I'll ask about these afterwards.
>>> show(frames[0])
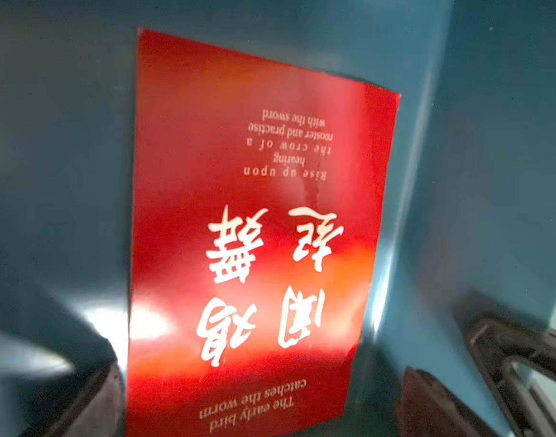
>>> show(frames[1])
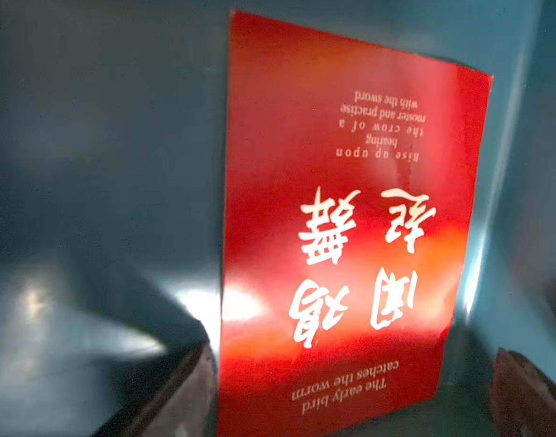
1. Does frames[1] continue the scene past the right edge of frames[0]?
no
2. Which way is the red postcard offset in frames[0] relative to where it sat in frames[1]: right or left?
left
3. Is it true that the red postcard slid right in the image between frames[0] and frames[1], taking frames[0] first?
yes
